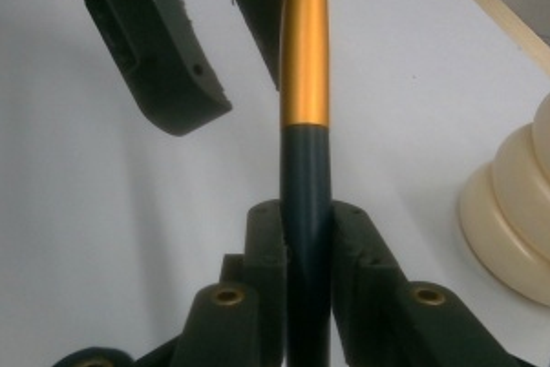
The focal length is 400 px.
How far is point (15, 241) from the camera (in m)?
0.191
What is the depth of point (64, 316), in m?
0.176
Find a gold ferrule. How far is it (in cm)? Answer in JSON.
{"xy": [306, 11], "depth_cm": 9.5}
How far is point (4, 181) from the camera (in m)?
0.207
